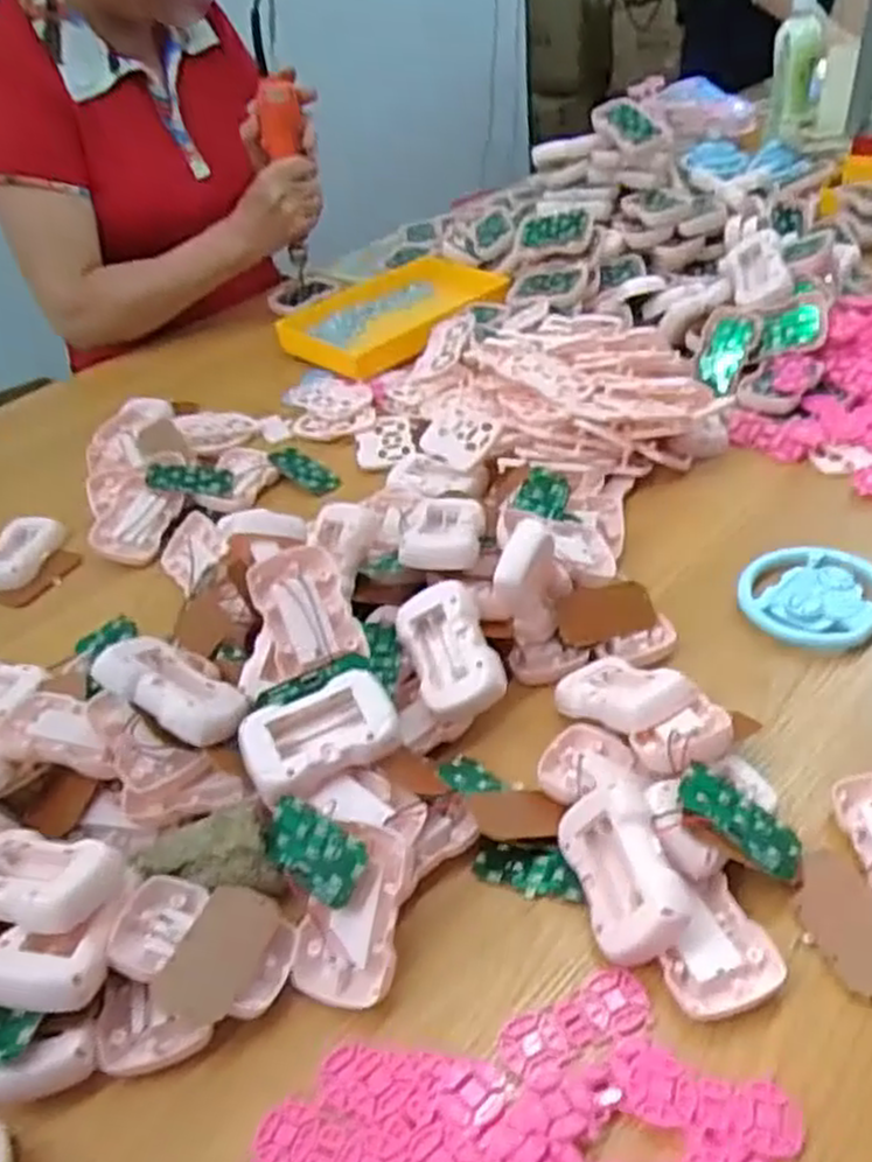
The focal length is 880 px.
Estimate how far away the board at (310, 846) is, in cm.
45.8
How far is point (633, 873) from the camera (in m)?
0.442
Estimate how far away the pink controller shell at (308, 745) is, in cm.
50.1
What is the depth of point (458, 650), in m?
0.550
